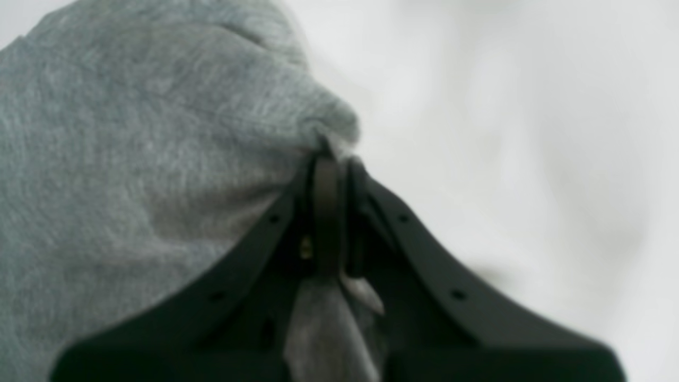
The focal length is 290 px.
If you stretched a string from the point at [133, 132] straight to point [578, 185], how long would it be? 18 centimeters
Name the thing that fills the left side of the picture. A piece of grey fabric.
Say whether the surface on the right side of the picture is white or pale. Yes, it is whitish.
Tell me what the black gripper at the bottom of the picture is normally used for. It is used for grasping and holding objects.
